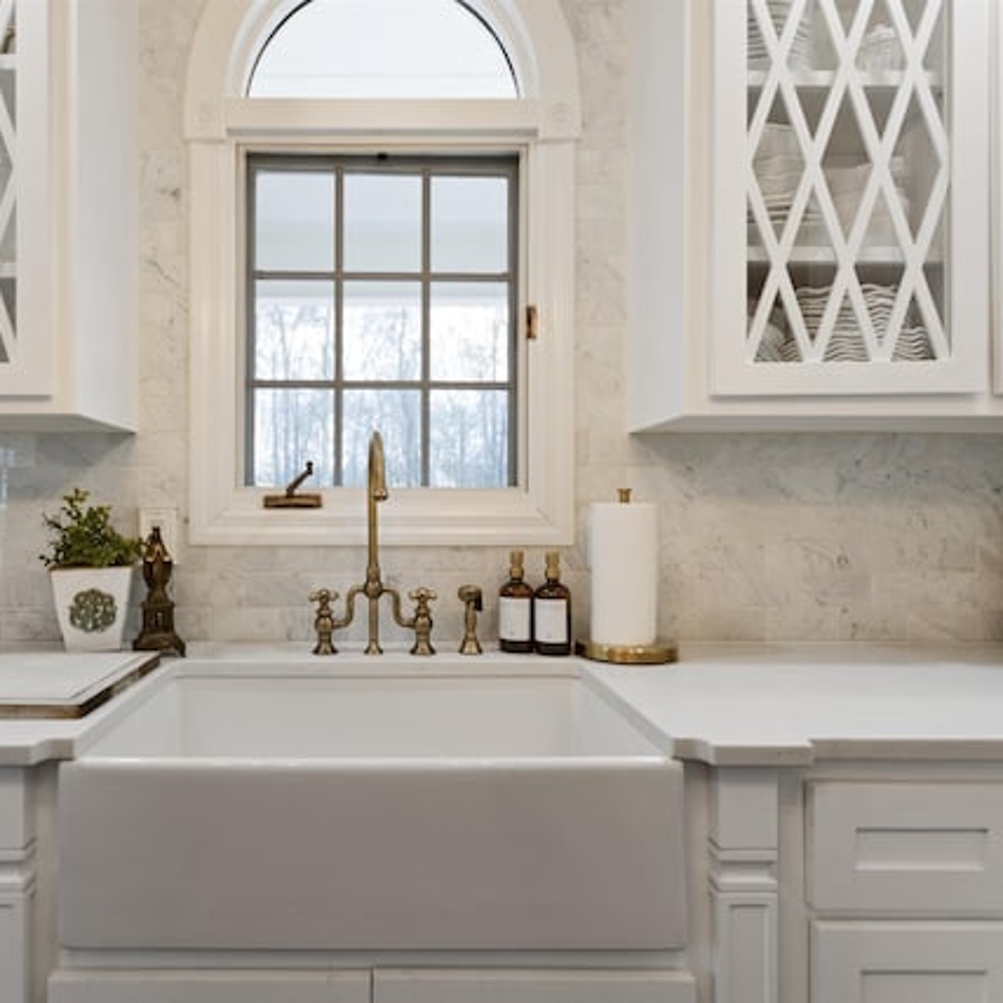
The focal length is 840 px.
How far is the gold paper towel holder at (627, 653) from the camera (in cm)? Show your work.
Endpoints: (575, 653), (678, 653)
Physical size: about 19.4 cm
Size in pixels = 678 - 575 = 103 px
Distance = focal length * physical size / size in pixels = 840 * 19.4 / 103 = 158.2 cm
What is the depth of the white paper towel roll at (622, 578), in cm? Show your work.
Endpoints: (621, 491), (621, 647)
Physical size: about 29.3 cm
Size in pixels = 647 - 491 = 156 px
Distance = focal length * physical size / size in pixels = 840 * 29.3 / 156 = 157.8 cm
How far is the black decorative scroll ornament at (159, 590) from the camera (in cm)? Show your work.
Endpoints: (159, 527), (159, 654)
Physical size: about 25.2 cm
Size in pixels = 654 - 527 = 127 px
Distance = focal length * physical size / size in pixels = 840 * 25.2 / 127 = 166.7 cm
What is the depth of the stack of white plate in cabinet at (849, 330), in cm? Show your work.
Endpoints: (779, 349), (932, 346)
Physical size: about 26.6 cm
Size in pixels = sqrt((932 - 779)^2 + (349 - 346)^2) = 153 px
Distance = focal length * physical size / size in pixels = 840 * 26.6 / 153 = 146.0 cm
